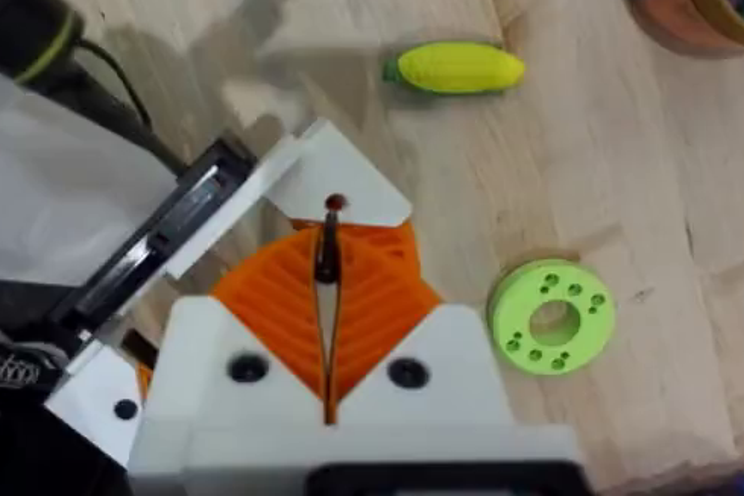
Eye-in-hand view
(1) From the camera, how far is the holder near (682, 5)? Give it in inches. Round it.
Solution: 12 in
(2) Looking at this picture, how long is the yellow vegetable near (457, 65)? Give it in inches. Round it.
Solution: 4 in
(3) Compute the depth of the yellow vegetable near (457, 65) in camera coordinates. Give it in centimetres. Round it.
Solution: 34 cm
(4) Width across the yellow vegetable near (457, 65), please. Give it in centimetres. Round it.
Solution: 3 cm
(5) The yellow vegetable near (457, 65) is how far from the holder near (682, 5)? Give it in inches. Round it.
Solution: 5 in
